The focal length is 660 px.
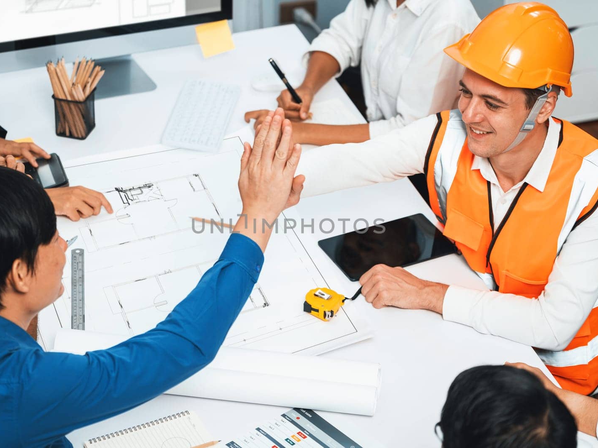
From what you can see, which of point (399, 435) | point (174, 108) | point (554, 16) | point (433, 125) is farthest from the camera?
point (174, 108)

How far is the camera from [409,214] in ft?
4.81

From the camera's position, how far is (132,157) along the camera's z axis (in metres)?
1.55

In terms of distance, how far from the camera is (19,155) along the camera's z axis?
152cm

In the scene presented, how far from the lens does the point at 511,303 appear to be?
48.9 inches

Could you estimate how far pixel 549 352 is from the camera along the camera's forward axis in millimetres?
1391

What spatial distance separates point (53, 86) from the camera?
63.3 inches

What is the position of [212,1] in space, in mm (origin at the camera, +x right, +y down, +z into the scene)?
(-236, -606, 1802)

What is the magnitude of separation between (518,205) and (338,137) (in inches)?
20.1

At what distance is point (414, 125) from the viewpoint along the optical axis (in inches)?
58.6

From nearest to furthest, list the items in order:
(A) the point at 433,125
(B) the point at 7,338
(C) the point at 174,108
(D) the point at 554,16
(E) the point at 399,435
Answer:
(B) the point at 7,338
(E) the point at 399,435
(D) the point at 554,16
(A) the point at 433,125
(C) the point at 174,108

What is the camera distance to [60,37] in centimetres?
171

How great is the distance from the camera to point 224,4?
1.82m

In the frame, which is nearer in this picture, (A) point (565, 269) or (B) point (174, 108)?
(A) point (565, 269)

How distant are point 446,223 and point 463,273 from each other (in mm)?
128

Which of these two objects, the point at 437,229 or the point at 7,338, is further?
the point at 437,229

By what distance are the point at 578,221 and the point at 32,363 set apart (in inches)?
39.2

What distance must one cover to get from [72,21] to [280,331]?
1.05 metres

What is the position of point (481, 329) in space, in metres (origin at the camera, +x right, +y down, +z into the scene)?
(0.33, 0.19, 1.20)

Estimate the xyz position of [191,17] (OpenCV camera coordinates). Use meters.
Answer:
(-0.29, -0.56, 1.80)

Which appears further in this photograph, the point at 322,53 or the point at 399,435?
the point at 322,53

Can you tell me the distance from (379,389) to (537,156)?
602 mm

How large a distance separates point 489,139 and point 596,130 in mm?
1968
